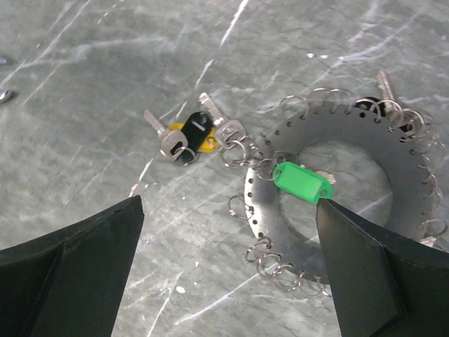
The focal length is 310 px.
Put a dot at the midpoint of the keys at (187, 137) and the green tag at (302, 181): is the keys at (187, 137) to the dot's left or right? left
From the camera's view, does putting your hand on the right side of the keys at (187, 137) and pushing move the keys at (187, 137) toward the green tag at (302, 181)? no
